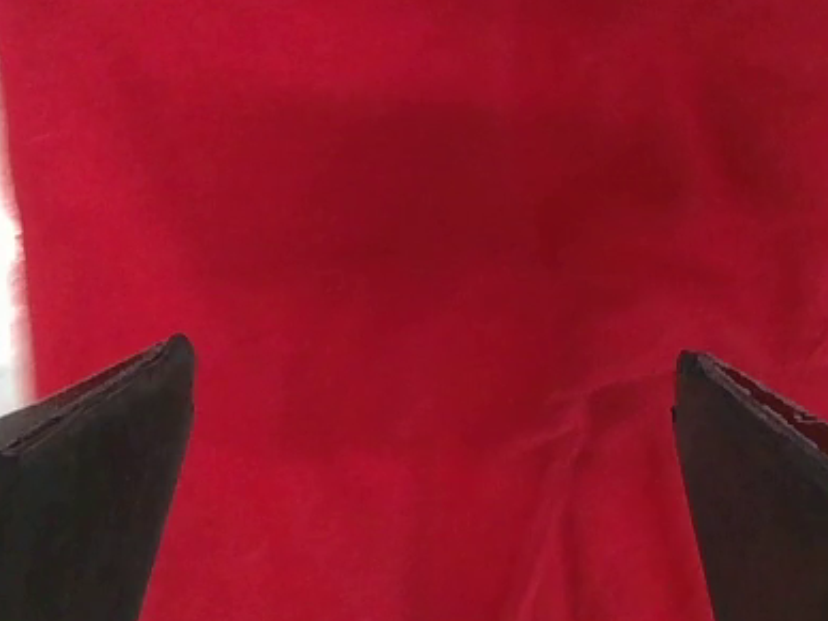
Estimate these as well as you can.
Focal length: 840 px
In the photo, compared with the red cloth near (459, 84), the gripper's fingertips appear lower.
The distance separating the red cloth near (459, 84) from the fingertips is 79 millimeters.
